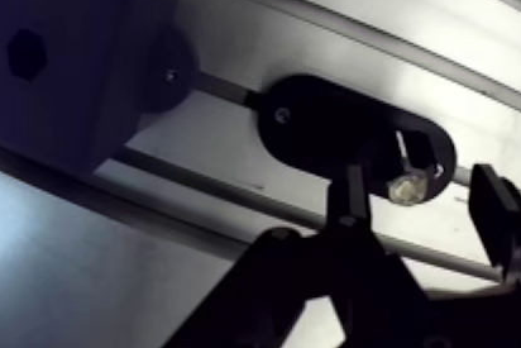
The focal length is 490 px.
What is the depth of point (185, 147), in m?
0.238
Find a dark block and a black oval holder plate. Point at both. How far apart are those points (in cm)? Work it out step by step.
Dark block: pixel (65, 23), depth ~ 15.3 cm
Black oval holder plate: pixel (328, 127), depth ~ 23.1 cm
Offset in the image plane ~ 10.1 cm
Depth offset = 23.1 - 15.3 = 7.8 cm
Total distance = sqrt(offset in the image plane**2 + depth offset**2) = sqrt(10.1**2 + 7.8**2) = 12.8 cm
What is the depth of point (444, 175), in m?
0.242
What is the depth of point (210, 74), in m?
0.231
